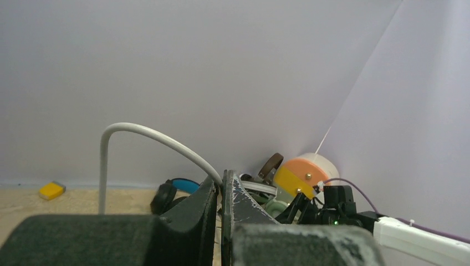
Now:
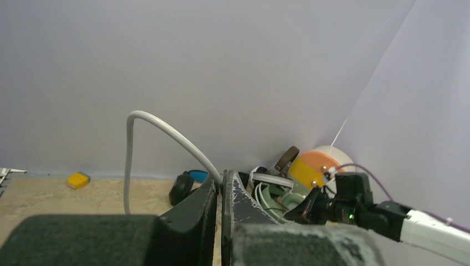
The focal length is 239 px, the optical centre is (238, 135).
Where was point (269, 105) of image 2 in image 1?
[254, 112]
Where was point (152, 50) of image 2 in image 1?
[133, 55]
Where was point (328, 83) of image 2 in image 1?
[312, 91]
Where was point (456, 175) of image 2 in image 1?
[433, 182]
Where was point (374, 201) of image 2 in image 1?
[357, 210]
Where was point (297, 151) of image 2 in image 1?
[281, 157]
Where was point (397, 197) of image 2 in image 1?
[379, 205]
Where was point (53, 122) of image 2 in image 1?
[25, 130]
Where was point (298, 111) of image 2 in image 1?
[282, 119]
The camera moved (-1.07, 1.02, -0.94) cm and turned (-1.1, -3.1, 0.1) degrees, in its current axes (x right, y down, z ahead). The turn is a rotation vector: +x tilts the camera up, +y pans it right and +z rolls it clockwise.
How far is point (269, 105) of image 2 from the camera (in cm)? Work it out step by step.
Match in image 1: (254, 112)
Lens distortion: small
With the camera's turn undone = (254, 112) rotated by (1.1, 3.1, -0.1) degrees = (267, 107)
Shift in x = 267 - 269 = -2 px, too small to triangulate
Estimated depth: about 88.3 cm
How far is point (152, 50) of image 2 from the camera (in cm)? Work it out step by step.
Match in image 1: (133, 55)
Lens distortion: small
With the camera's turn undone = (133, 55) rotated by (1.1, 3.1, -0.1) degrees = (147, 52)
Shift in x = 147 - 152 = -5 px, too small to triangulate
Estimated depth: about 65.3 cm
